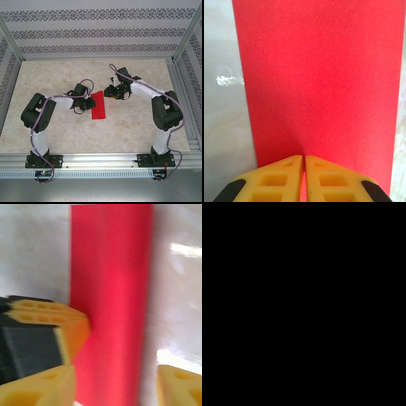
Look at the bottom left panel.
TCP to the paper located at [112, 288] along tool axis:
60 mm
